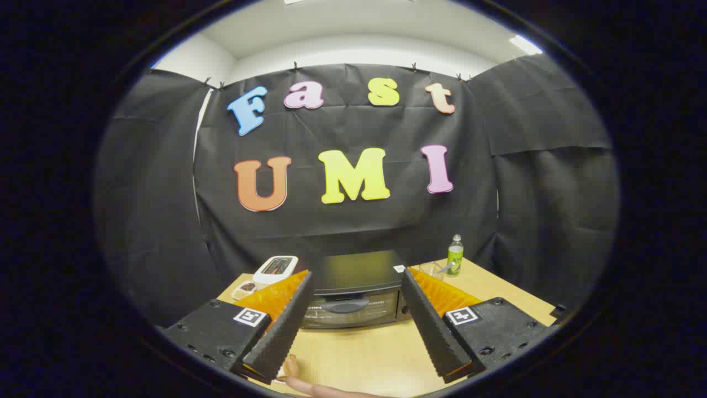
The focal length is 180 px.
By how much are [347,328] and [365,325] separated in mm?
52

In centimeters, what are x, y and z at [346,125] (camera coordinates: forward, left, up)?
(89.4, 6.5, 50.3)

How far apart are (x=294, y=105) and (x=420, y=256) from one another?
1203 mm

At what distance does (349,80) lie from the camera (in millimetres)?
886

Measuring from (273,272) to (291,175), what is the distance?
0.552 m

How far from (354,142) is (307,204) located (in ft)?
1.440

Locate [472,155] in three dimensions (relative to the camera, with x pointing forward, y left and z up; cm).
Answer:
(92.9, -71.3, 36.4)

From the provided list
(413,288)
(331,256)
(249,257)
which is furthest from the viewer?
(249,257)

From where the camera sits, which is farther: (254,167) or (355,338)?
(254,167)

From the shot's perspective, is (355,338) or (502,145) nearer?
(355,338)

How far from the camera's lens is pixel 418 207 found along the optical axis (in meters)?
0.896

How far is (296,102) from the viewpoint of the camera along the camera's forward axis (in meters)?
0.846

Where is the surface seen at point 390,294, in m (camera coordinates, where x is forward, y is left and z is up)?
(0.345, -0.070, -0.219)

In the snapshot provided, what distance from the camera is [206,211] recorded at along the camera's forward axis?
2.392ft

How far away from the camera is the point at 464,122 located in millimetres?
928

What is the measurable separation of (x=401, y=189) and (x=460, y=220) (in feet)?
1.360

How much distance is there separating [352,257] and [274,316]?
0.466m

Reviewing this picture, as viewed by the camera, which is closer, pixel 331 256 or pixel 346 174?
pixel 331 256

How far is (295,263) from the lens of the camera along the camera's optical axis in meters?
0.571

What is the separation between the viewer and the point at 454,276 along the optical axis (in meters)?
0.583

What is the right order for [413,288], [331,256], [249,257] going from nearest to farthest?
[413,288], [331,256], [249,257]

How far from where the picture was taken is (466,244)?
0.919m

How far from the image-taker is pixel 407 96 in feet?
3.079
